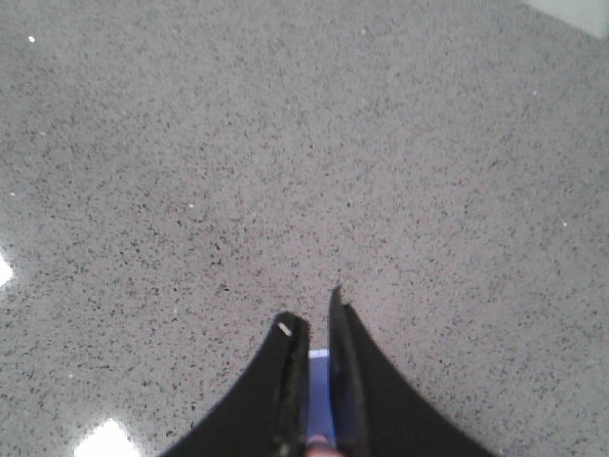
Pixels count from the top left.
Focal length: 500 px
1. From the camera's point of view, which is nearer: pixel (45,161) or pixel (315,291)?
That would be pixel (315,291).
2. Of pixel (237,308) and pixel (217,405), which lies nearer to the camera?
Pixel (217,405), I think.
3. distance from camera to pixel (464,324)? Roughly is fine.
Somewhere near 32 centimeters.
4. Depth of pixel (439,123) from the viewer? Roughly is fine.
It's about 41 centimeters away.
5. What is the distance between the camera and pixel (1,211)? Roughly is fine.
Somewhere near 38 centimeters.
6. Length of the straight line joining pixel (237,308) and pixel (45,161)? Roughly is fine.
Straight line: 21 centimeters.
